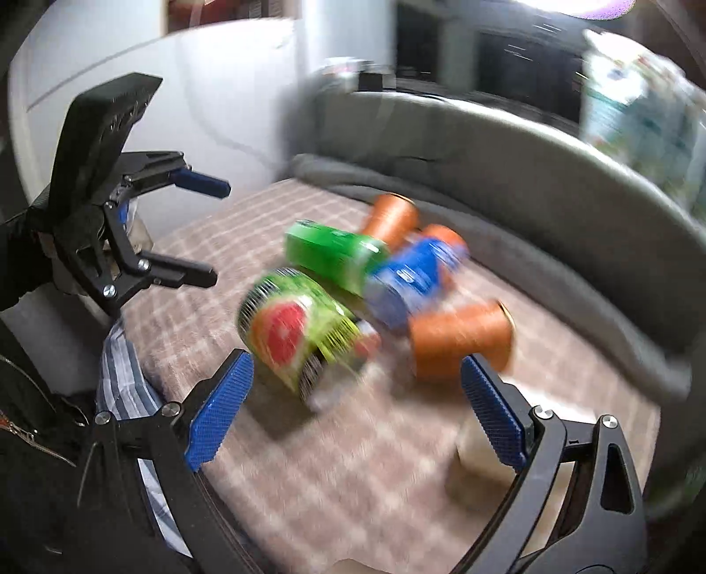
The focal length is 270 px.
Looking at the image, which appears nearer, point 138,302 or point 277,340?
point 277,340

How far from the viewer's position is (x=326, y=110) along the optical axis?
50.5cm

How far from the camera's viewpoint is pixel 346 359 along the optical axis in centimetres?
17.8

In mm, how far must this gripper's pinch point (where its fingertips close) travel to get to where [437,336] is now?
101

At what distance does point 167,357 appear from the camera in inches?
9.44

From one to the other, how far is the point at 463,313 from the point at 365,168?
1.234ft

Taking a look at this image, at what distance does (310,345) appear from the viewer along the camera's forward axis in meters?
0.173

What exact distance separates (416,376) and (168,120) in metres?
0.587

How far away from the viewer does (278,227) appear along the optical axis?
0.426m

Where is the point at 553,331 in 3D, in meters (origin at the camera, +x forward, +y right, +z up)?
(0.262, 0.242, -0.064)

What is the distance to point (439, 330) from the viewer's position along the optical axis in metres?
0.209

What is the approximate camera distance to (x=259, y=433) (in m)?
0.192

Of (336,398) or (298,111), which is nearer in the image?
(336,398)

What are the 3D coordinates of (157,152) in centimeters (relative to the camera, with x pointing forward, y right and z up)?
(19.5, -19.5, 12.5)

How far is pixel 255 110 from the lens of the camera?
0.491 m

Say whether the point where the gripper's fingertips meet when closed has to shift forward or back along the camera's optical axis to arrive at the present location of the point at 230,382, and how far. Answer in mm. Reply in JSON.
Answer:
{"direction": "back", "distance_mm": 38}

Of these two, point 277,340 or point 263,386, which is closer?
point 277,340

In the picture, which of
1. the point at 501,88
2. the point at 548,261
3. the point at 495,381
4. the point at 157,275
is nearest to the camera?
the point at 495,381

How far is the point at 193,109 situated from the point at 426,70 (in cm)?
94.0

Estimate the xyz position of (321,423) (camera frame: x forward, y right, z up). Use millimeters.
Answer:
(204, -28, -120)

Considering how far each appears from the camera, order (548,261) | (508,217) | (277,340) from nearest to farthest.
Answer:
(277,340) < (548,261) < (508,217)

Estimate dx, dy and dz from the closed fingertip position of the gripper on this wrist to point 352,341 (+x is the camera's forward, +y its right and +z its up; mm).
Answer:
(48, -2, -4)

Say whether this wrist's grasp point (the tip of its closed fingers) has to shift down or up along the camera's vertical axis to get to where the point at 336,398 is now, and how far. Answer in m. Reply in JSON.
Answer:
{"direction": "down", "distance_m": 0.059}

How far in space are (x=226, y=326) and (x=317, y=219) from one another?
23.7 cm

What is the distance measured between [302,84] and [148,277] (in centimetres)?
60.6

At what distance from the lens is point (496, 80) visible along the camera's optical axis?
79.2cm

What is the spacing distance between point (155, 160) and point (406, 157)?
376 mm
